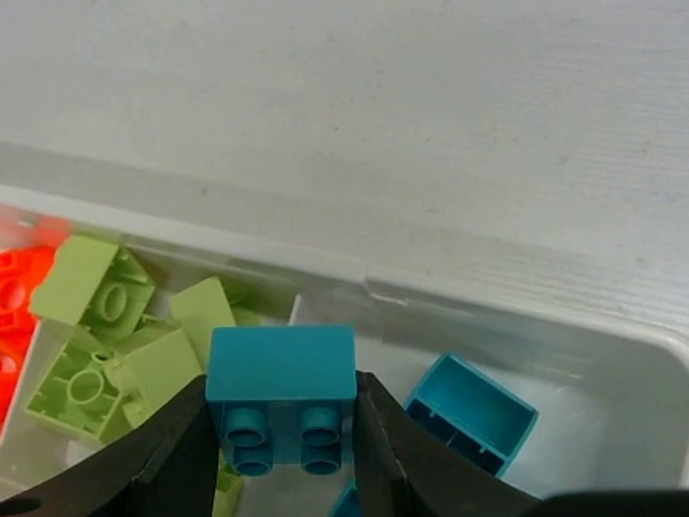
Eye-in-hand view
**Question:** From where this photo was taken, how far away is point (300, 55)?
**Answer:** 25.6 centimetres

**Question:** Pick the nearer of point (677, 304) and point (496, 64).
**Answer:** Point (677, 304)

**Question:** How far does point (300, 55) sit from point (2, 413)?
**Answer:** 18.2 centimetres

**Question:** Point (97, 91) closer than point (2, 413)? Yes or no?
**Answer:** No

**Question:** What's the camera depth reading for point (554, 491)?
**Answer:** 19.4 centimetres

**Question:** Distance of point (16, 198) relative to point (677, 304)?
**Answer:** 21.5 centimetres

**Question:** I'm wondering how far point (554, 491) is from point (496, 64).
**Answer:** 15.3 centimetres

